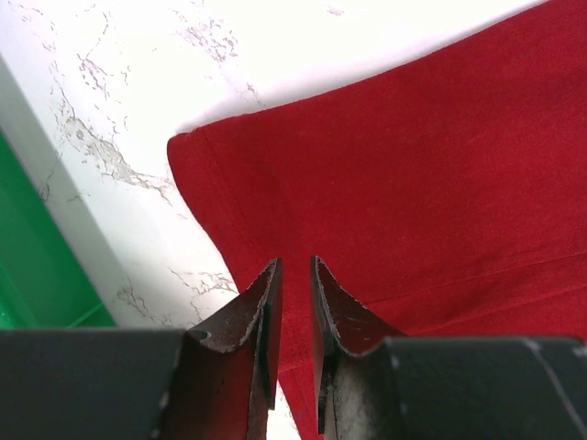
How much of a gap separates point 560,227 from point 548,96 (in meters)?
0.061

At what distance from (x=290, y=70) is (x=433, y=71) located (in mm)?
63

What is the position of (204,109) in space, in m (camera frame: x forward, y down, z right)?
(0.175, -0.055, -0.046)

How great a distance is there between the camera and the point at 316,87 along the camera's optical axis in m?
0.165

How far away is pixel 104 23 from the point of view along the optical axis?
16.9 centimetres

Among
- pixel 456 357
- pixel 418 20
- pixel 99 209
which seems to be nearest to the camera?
pixel 456 357

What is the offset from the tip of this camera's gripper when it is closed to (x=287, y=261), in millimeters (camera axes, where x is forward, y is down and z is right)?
(38, 2, -4)

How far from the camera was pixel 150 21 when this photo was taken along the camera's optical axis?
16.6 cm

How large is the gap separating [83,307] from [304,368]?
12.6 cm

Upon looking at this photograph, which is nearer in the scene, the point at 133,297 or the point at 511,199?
the point at 511,199

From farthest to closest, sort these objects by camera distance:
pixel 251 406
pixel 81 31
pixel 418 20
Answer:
pixel 81 31 > pixel 418 20 > pixel 251 406

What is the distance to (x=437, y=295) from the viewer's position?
182 mm

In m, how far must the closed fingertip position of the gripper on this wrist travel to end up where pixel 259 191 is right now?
0.048

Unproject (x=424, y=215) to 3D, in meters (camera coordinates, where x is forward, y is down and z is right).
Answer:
(0.173, -0.003, 0.060)

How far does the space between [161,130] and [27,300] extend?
10.0cm

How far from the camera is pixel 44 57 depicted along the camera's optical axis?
0.178m

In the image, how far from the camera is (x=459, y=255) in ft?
0.576

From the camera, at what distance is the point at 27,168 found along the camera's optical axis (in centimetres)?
19.6

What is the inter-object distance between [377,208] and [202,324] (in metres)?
0.114

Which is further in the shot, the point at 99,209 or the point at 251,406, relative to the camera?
the point at 99,209

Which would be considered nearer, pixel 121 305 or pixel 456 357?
pixel 456 357

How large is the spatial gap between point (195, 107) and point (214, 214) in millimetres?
54

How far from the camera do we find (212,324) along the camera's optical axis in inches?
3.18

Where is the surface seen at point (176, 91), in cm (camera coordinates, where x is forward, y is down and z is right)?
(17.4, -6.3, -5.9)

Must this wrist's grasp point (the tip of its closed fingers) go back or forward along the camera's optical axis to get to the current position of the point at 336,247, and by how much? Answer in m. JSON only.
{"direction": "forward", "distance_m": 0.033}

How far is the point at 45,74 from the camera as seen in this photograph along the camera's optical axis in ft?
0.592

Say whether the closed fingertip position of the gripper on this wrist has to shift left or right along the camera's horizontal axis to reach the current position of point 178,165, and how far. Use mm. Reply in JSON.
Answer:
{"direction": "left", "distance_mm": 59}
